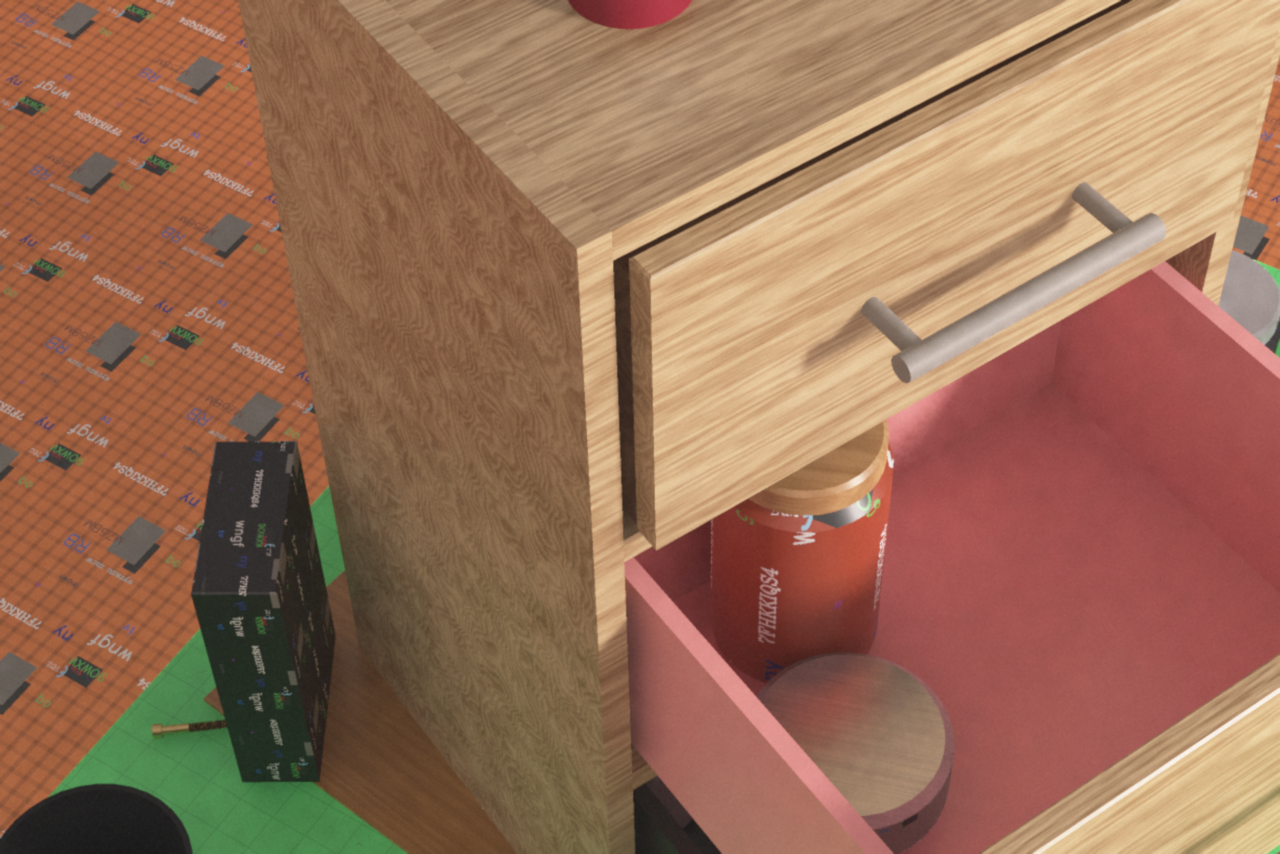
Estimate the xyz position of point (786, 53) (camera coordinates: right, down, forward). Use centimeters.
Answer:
(4.9, -12.6, 80.6)

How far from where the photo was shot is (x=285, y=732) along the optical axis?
1165 millimetres

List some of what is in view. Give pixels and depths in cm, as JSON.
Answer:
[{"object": "jar", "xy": [804, 560], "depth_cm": 94.5}, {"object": "can", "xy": [870, 738], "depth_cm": 96.3}]

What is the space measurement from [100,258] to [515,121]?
1.757 metres

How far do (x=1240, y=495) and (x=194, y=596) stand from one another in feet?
1.530

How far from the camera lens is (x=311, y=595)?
117.6 cm

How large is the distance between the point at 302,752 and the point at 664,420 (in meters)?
0.432

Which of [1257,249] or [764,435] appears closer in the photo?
[764,435]

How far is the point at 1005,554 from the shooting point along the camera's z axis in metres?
1.065

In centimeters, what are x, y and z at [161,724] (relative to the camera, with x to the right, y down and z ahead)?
(-24.4, 15.2, 122.0)

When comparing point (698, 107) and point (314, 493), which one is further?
point (314, 493)

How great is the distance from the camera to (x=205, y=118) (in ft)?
8.526

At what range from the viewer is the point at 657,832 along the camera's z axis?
1.035 metres

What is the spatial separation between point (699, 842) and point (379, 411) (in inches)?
11.24

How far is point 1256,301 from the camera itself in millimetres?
1267

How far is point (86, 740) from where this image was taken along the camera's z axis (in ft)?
6.845

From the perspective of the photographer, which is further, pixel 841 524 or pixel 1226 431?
pixel 1226 431

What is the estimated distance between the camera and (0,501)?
2.260 meters
